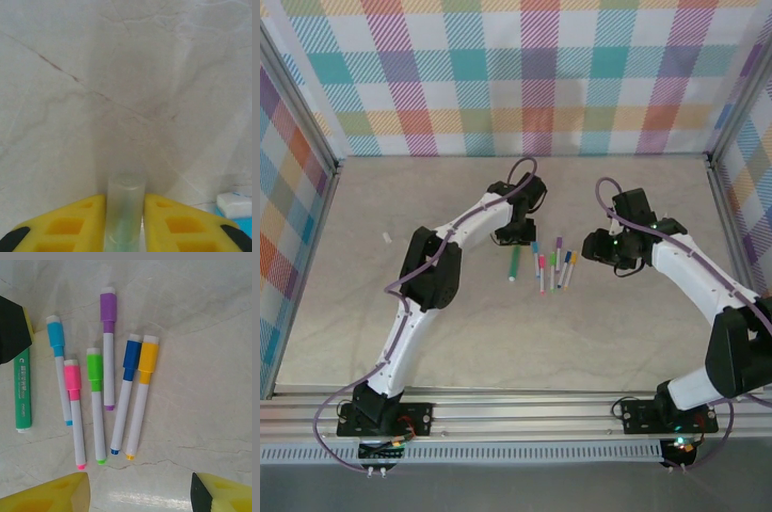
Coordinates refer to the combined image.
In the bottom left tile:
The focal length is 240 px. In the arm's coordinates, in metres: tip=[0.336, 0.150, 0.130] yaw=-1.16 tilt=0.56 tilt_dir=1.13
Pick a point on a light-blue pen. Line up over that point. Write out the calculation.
Light-blue pen: at (60, 372)
Going straight down, the gripper lands at: (192, 430)
Gap right in the image ≈ -0.132 m
Gap up in the image ≈ 0.054 m
Image right, in the arm's axes = (cos(yaw), sin(yaw)) = (cos(-1.16), sin(-1.16)) = (0.399, -0.917)
Image up, in the arm's axes = (-sin(yaw), cos(yaw)) = (0.917, 0.399)
Move = gap right × image right + gap up × image up = -0.132 × (0.399, -0.917) + 0.054 × (0.917, 0.399) = (-0.003, 0.143) m
Target = tip + move = (0.336, 0.150) + (-0.003, 0.143) = (0.333, 0.293) m
Distance to move = √((-0.003)² + 0.143²) = 0.143 m
Already lined up (within 0.02 m)? 0.143 ≥ 0.02, so no
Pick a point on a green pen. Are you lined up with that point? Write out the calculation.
Green pen: at (23, 396)
Going straight down, the gripper lands at: (192, 430)
Gap right in the image ≈ -0.187 m
Gap up in the image ≈ 0.028 m
Image right, in the arm's axes = (cos(yaw), sin(yaw)) = (cos(-1.16), sin(-1.16)) = (0.399, -0.917)
Image up, in the arm's axes = (-sin(yaw), cos(yaw)) = (0.917, 0.399)
Move = gap right × image right + gap up × image up = -0.187 × (0.399, -0.917) + 0.028 × (0.917, 0.399) = (-0.049, 0.183) m
Target = tip + move = (0.336, 0.150) + (-0.049, 0.183) = (0.287, 0.333) m
Distance to move = √((-0.049)² + 0.183²) = 0.189 m
Lined up (within 0.02 m)? 0.189 ≥ 0.02, so no
